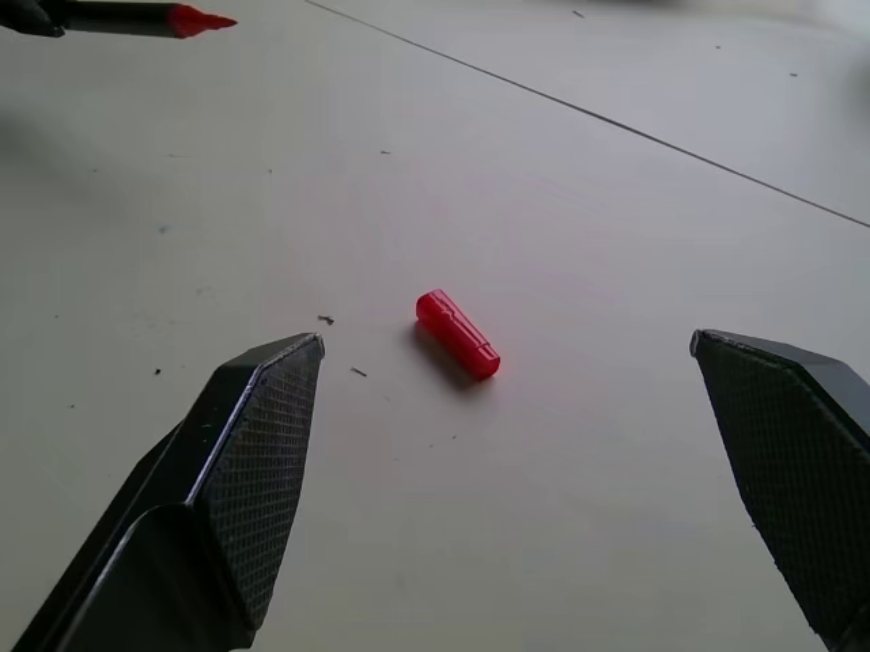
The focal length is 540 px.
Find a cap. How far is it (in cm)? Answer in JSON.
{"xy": [457, 334], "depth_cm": 16.8}
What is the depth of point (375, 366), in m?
0.166
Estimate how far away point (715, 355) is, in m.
0.094
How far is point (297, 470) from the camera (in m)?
0.086
